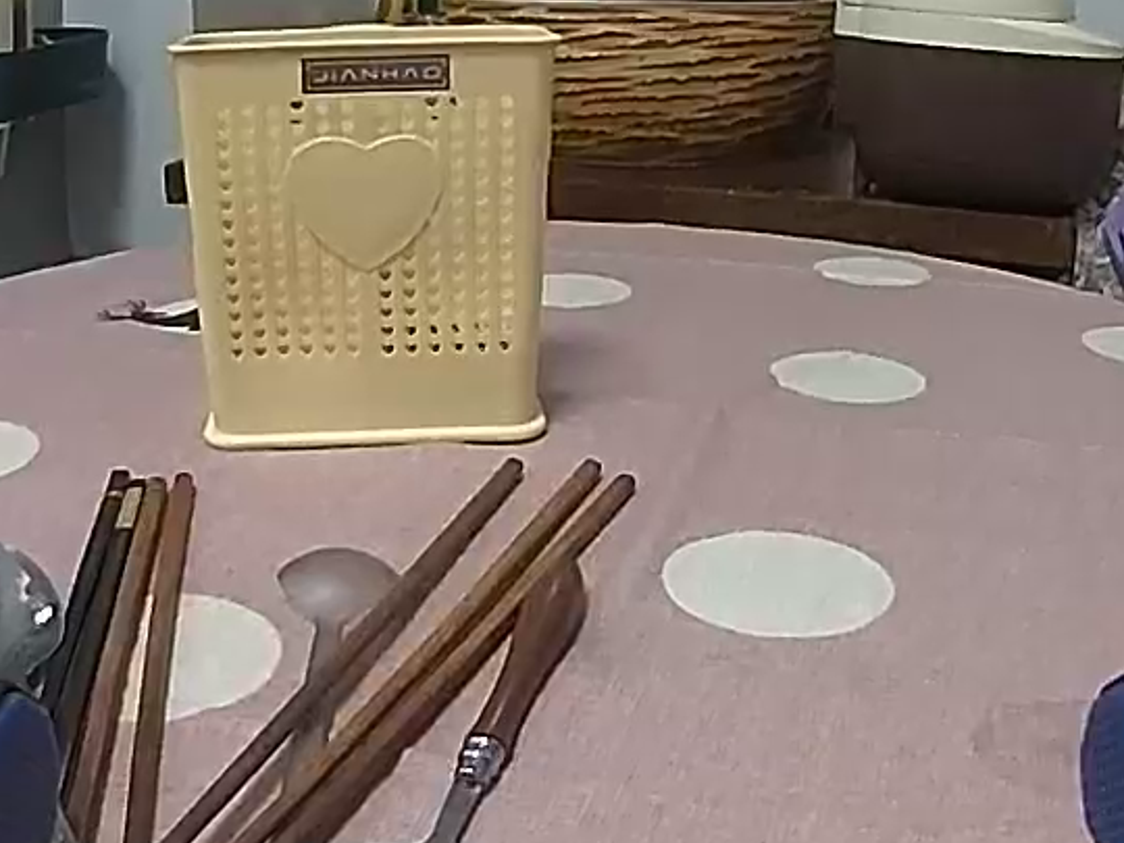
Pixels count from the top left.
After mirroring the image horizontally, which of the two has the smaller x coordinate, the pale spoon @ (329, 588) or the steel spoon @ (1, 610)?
the pale spoon

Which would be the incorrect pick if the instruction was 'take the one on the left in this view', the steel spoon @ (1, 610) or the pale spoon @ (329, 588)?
the pale spoon

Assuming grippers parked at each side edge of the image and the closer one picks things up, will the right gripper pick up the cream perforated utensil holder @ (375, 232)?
no

